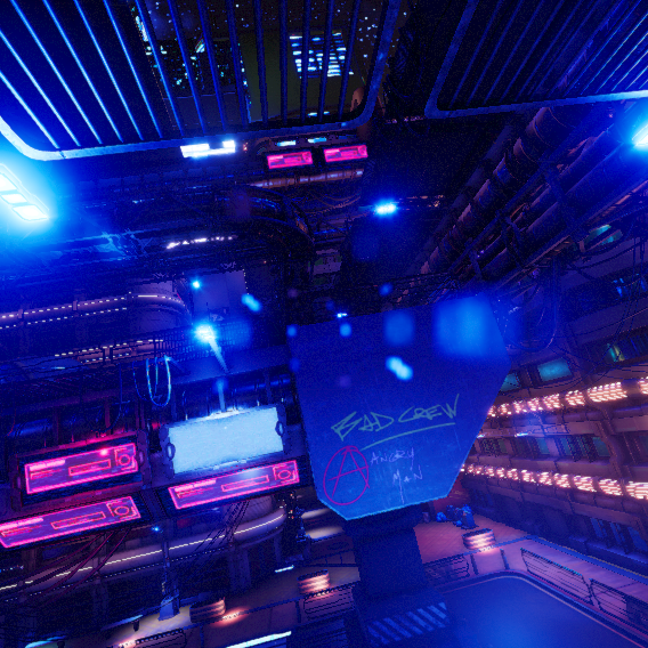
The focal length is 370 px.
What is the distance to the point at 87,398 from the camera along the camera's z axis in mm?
11051

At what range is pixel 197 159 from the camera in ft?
199

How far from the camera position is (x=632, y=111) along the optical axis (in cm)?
977

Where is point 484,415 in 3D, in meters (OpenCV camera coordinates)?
(5.19, 3.00, 11.93)

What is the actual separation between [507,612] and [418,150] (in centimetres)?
2195

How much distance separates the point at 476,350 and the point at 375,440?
4.68m

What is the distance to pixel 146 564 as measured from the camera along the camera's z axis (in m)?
26.6

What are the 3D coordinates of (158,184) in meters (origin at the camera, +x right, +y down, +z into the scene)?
(-21.69, -18.18, 47.45)

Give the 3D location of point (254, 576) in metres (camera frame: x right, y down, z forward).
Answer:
(-5.45, 19.92, 28.21)

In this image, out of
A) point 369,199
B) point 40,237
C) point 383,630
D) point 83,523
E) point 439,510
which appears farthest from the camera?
point 439,510

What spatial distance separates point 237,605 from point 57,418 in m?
21.9

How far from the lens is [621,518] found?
19.4 metres

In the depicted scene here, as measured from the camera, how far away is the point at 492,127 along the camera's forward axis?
42.5 feet

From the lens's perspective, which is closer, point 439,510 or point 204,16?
point 204,16

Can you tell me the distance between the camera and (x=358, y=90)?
54.8m

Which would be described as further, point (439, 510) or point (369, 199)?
point (439, 510)

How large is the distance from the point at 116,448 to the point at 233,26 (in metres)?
11.2

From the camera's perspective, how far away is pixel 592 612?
16.5 metres

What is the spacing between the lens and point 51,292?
36183 mm

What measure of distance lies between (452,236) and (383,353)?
27.9ft

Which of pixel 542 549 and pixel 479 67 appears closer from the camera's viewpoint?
pixel 479 67

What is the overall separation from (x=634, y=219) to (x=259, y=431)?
11999 millimetres

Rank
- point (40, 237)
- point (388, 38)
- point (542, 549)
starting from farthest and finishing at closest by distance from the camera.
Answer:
point (542, 549), point (40, 237), point (388, 38)
